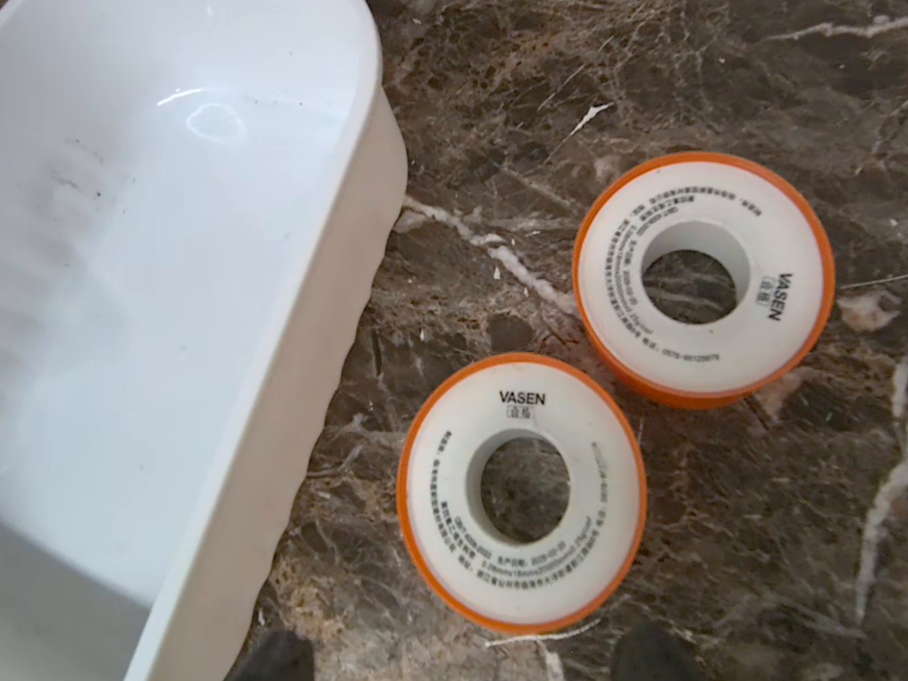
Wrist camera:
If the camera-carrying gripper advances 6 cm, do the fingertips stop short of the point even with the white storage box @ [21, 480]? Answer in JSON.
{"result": true}
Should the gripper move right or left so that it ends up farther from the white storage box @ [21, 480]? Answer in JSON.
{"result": "right"}
